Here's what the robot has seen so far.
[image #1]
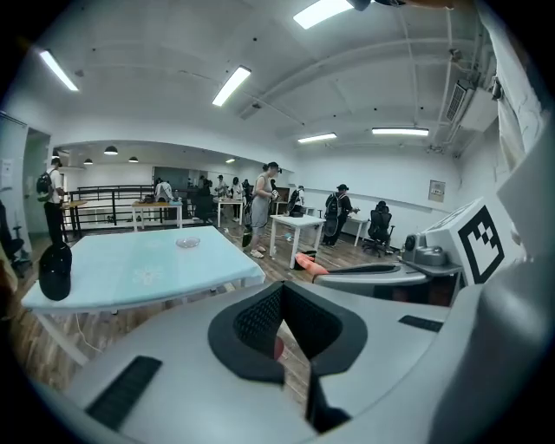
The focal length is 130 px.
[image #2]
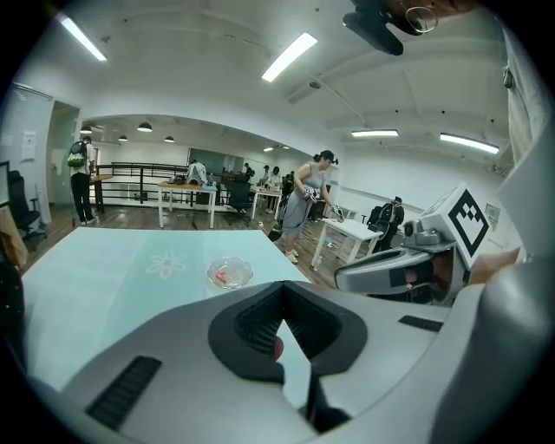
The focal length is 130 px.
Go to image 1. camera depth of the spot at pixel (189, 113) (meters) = 2.4
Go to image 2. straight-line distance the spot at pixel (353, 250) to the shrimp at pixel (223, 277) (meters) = 1.4
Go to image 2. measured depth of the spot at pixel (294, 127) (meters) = 3.2
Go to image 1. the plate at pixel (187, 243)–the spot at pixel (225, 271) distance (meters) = 0.4
